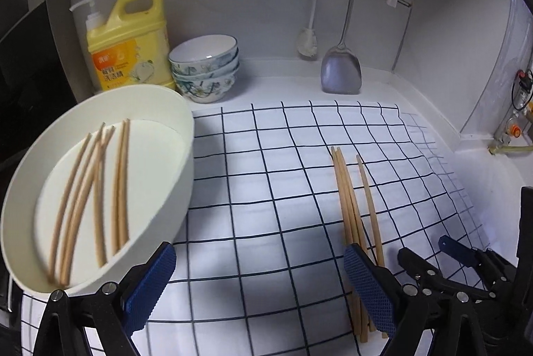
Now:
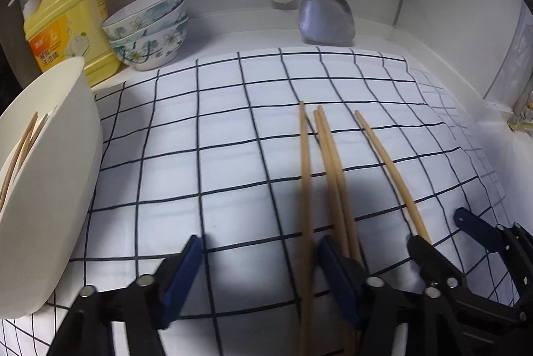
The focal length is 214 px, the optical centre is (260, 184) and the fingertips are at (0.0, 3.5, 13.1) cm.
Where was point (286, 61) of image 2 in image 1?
[315, 112]
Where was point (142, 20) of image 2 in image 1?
[211, 65]
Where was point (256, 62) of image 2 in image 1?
[295, 112]
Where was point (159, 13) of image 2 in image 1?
[223, 61]
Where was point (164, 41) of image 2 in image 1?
[224, 84]
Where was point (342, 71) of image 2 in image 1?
[353, 119]
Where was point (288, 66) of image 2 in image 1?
[316, 116]
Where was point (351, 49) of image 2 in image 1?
[358, 101]
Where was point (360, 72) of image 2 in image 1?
[364, 120]
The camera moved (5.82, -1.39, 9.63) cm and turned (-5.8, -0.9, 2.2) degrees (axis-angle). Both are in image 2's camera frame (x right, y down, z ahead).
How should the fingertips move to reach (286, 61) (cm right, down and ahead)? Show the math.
Same point in image 1: (315, 112)
Lens distortion: significant, but it mostly cancels in the depth
Corrected for the turn = (315, 112) rotated by (5.8, 0.9, -2.2) degrees = (318, 84)
Parallax in x = 318 − 286 = 32 px
Pixels from centre = 318 − 260 = 58 px
Depth = (focal length × move right − pixels from centre × move ahead) / parallax = (214 × 5.82 − 58 × 9.63) / 32 = (1245.48 − 558.54) / 32 = 686.94 / 32 = 21.5 cm
Right of the camera ≈ 3.0 cm
Down from the camera ≈ -14.0 cm
From the fingertips = (right, down, depth) − fingertips = (3.0, -14.0, 21.5) − (0.0, 3.5, 13.1) = (3.0, -17.5, 8.4) cm
If I closed now, would that point be between the fingertips? no
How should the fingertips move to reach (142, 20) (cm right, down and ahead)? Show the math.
Same point in image 1: (211, 65)
Lens distortion: too large to triangulate
Depth ≈ 16.0 cm
Right of the camera ≈ -13.3 cm
Down from the camera ≈ -18.5 cm
From the fingertips = (right, down, depth) − fingertips = (-13.3, -18.5, 16.0) − (0.0, 3.5, 13.1) = (-13.3, -22.0, 2.9) cm
If I closed now, would that point be between the fingertips? no
